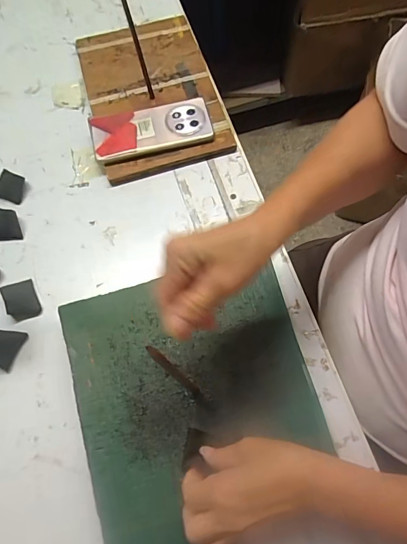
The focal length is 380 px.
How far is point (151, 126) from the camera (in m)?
0.505
